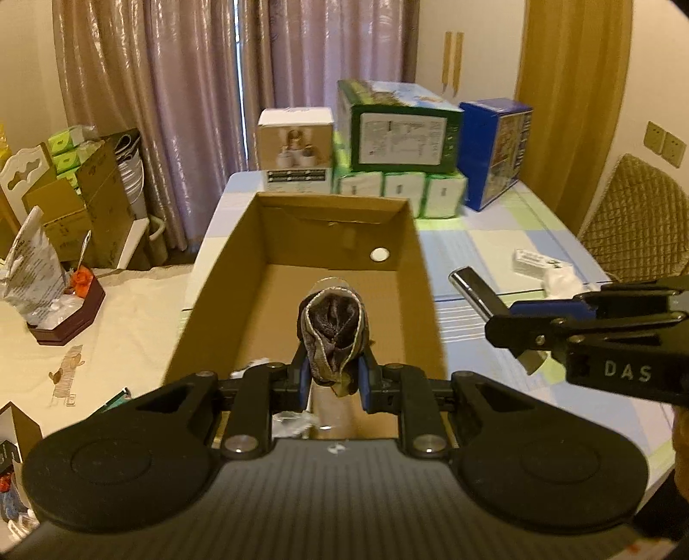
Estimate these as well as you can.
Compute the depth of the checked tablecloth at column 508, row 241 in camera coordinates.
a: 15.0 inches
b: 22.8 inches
b
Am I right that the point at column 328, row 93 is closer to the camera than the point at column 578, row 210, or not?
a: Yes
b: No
b
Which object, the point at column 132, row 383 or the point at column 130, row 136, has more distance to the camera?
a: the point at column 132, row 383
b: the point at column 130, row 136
b
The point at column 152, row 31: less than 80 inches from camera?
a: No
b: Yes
b
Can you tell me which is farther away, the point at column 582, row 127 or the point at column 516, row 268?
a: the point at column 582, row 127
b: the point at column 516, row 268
a
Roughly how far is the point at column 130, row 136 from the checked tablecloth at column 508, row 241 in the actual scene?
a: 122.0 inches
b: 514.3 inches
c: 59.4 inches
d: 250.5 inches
c
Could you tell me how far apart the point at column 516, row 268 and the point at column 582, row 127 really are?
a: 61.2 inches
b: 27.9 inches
b
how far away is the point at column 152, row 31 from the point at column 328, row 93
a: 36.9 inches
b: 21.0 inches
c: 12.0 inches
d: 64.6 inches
a
